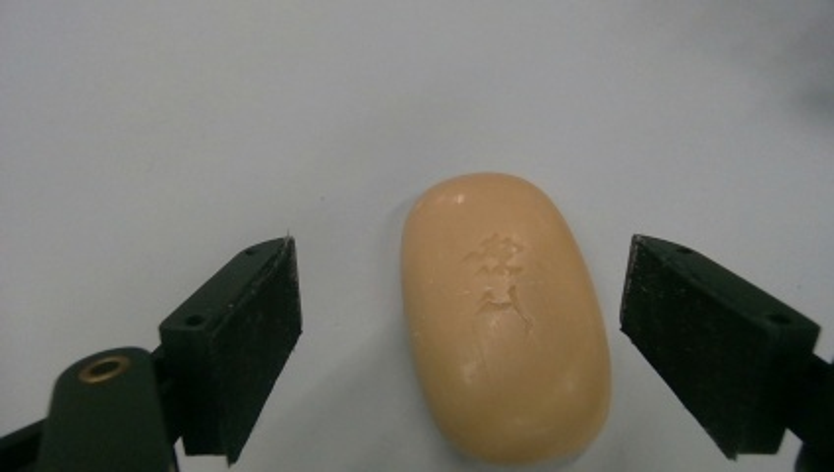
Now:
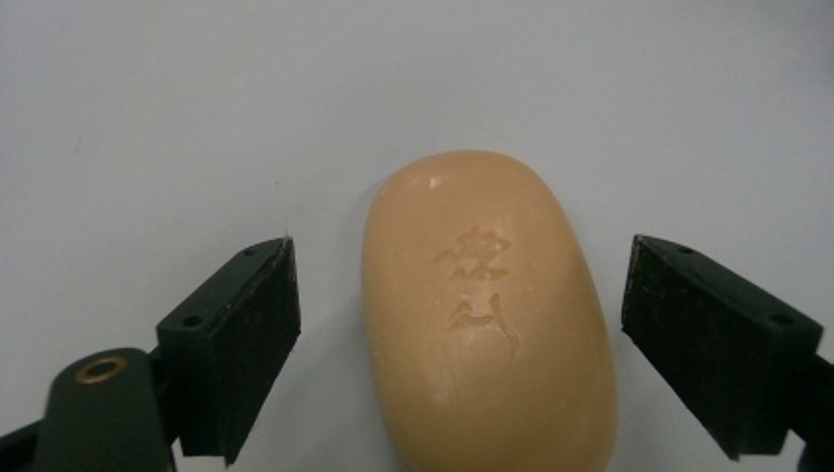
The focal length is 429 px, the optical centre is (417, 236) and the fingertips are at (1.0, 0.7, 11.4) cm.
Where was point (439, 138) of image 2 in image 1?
[459, 163]
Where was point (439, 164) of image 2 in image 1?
[463, 183]
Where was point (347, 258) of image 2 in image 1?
[384, 261]
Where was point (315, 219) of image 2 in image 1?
[354, 230]
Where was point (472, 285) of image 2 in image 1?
[494, 279]
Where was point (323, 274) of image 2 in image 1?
[364, 274]
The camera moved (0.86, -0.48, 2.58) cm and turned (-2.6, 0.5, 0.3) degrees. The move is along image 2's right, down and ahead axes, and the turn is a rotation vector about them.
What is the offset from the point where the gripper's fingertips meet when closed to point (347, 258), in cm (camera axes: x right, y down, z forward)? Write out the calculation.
Same point in image 1: (384, 261)
Lens distortion: small
Without the rotation = (384, 261) rotated by (2.6, -0.5, -0.3) degrees = (380, 242)
Parallax in x = 380 - 347 = 33 px
Pixels from centre = 380 - 417 = -37 px
Depth = (focal length * move right - pixels from centre * move ahead) / parallax = (429 * 0.86 - (-37) * 2.58) / 33 = (368.94 - (-95.46)) / 33 = 464.4 / 33 = 14.1 cm
Right of the camera = (x - centre x) * depth / focal length = (347 - 417) * 14.1 / 429 = -2.3 cm
Down from the camera = (y - centre y) * depth / focal length = (258 - 236) * 14.1 / 429 = 0.7 cm
Offset = (right, down, depth) - fingertips = (-2.3, 0.7, 14.1) - (1.0, 0.7, 11.4) = (-3.3, 0.0, 2.7) cm
Between the fingers? no
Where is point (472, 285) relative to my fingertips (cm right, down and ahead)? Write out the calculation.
Same point in image 1: (494, 279)
Lens distortion: small
Without the rotation = (494, 279) rotated by (2.6, -0.5, -0.3) degrees = (490, 259)
Parallax in y = 259 - 285 = -26 px
Pixels from centre = 259 - 236 = 23 px
Depth = (focal length * move down - pixels from centre * move ahead) / parallax = (429 * (-0.48) - 23 * 2.58) / (-26) = (-205.92 - 59.34) / (-26) = -265.26 / (-26) = 10.2 cm
Right of the camera = (x - centre x) * depth / focal length = (472 - 417) * 10.2 / 429 = 1.3 cm
Down from the camera = (y - centre y) * depth / focal length = (285 - 236) * 10.2 / 429 = 1.2 cm
Offset = (right, down, depth) - fingertips = (1.3, 1.2, 10.2) - (1.0, 0.7, 11.4) = (0.3, 0.5, -1.2) cm
Between the fingers? yes
